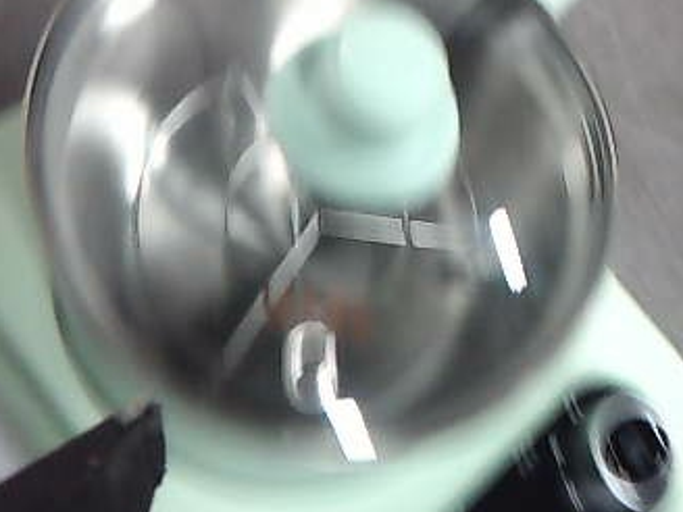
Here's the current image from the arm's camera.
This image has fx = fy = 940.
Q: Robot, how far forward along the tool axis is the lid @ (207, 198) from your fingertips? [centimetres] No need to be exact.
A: 13 centimetres
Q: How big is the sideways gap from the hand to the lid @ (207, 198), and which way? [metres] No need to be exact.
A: left: 0.07 metres
